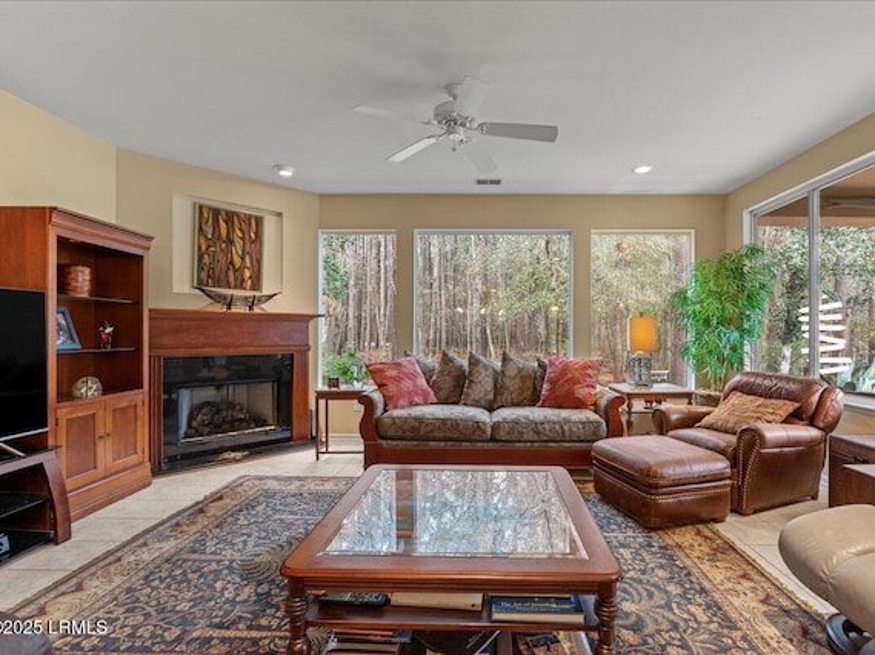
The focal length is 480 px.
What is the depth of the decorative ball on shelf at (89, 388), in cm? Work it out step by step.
Opposite edges: (72, 387), (103, 387)
True span across the line of sight ≈ 21.0 cm
Span in the image = 103 − 72 = 31 px
Distance = focal length × true span / span in the image = 480 × 21.0 / 31 = 325.2 cm
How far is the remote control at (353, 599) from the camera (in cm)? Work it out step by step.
Opposite edges: (318, 597), (388, 600)
True span across the line of sight ≈ 23.2 cm
Span in the image = √((388 − 318)² + (600 − 597)²) = 70 px
Distance = focal length × true span / span in the image = 480 × 23.2 / 70 = 159.1 cm
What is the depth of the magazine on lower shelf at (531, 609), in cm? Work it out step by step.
Opposite edges: (489, 610), (584, 610)
True span across the line of sight ≈ 30.1 cm
Span in the image = 584 − 489 = 95 px
Distance = focal length × true span / span in the image = 480 × 30.1 / 95 = 152.1 cm
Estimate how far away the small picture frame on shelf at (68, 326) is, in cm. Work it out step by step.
Opposite edges: (63, 305), (64, 351)
True span across the line of sight ≈ 31.3 cm
Span in the image = √((64 − 63)² + (351 − 305)²) = 46 px
Distance = focal length × true span / span in the image = 480 × 31.3 / 46 = 326.6 cm
